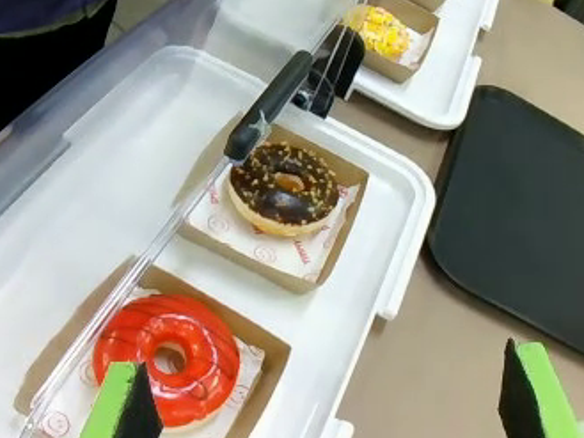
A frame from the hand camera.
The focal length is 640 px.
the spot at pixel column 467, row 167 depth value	66.7 cm
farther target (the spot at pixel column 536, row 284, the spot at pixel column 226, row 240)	the spot at pixel column 536, row 284
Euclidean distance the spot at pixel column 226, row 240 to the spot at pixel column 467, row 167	29.6 cm
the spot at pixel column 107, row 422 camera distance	11.7 cm
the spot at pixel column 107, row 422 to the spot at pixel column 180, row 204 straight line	37.8 cm
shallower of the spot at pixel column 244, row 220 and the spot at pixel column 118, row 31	the spot at pixel column 244, row 220
